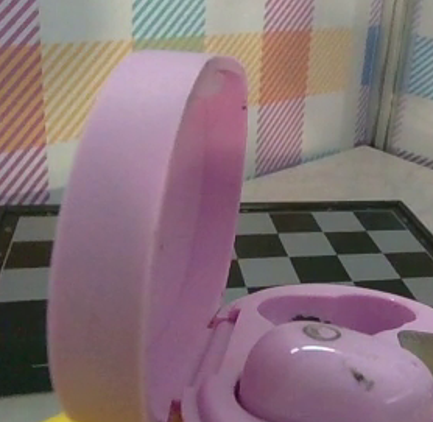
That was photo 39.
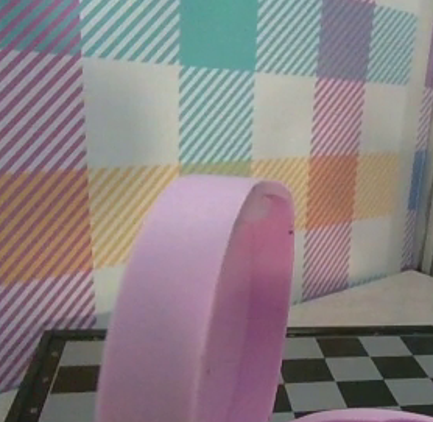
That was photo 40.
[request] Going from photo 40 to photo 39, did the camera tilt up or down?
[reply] down
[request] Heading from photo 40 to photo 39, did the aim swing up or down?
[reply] down
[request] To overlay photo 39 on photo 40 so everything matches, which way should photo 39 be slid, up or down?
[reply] down
